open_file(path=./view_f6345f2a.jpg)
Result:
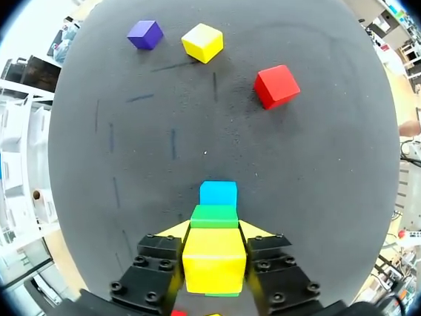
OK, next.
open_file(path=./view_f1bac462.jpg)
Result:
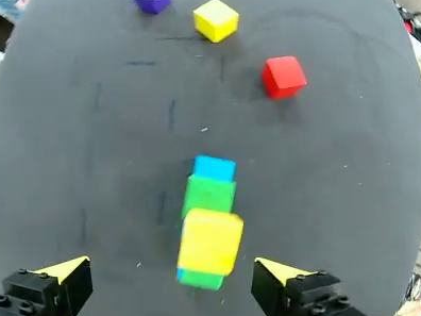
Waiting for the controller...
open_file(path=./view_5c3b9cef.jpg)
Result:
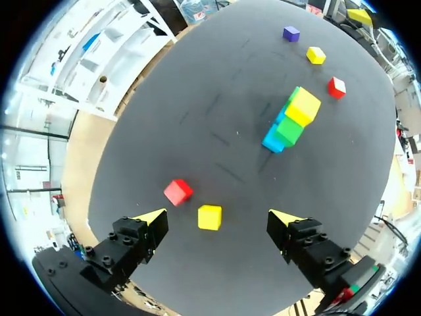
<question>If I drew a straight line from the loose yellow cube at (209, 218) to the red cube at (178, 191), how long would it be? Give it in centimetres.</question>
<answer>6.3 centimetres</answer>
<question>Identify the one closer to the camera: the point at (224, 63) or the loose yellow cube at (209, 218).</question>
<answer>The loose yellow cube at (209, 218)</answer>
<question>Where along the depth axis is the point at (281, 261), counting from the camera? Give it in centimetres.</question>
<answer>19.1 centimetres</answer>
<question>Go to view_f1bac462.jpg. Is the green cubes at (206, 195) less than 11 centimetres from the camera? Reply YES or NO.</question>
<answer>NO</answer>
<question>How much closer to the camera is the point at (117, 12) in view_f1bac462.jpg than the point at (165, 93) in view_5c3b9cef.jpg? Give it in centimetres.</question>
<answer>3.4 centimetres</answer>
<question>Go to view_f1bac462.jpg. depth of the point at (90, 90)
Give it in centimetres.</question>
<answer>21.2 centimetres</answer>
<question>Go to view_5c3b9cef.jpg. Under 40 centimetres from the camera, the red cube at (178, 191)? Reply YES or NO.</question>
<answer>YES</answer>
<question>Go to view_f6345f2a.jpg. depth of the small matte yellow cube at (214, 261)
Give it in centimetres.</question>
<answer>6.8 centimetres</answer>
